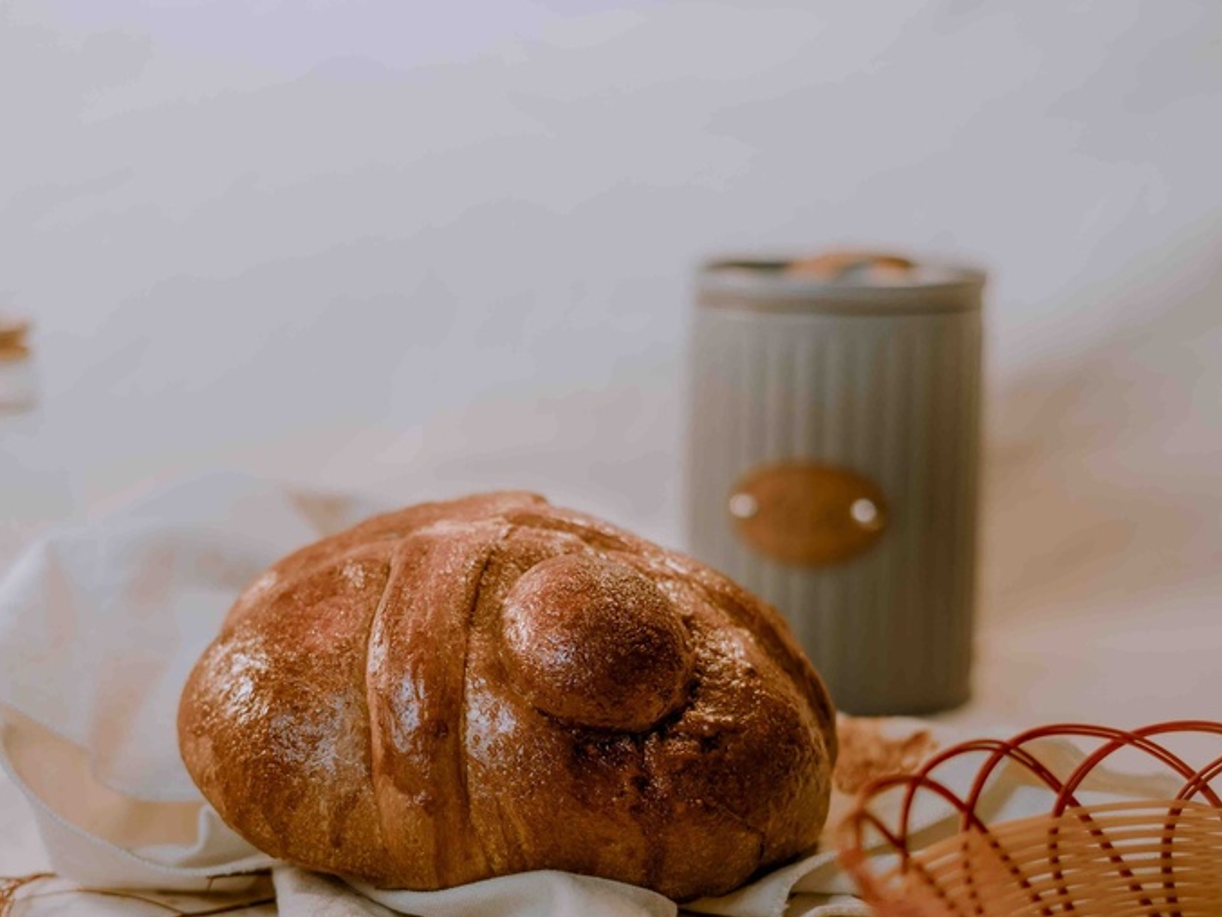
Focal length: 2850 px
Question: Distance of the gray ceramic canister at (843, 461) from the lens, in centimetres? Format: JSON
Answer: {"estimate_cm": 105.3}

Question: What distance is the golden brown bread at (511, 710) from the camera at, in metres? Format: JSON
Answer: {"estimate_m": 0.810}

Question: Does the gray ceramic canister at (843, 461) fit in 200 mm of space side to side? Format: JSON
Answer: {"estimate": true}

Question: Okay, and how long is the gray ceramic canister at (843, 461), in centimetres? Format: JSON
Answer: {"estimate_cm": 17.1}

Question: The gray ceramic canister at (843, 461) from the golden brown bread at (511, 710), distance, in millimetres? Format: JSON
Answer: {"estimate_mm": 285}

